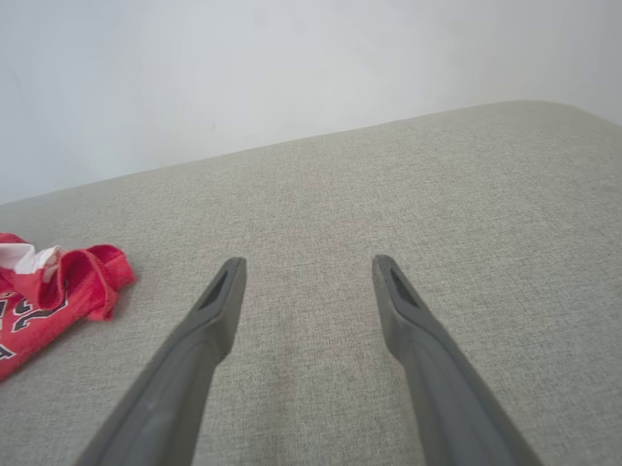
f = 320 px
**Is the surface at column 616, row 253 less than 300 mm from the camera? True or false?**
true

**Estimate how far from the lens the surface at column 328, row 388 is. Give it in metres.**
0.137

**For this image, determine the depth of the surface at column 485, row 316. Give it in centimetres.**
15.2

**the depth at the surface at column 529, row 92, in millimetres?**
556

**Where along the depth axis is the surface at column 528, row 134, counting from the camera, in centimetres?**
30.3

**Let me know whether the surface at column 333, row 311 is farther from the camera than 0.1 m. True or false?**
true

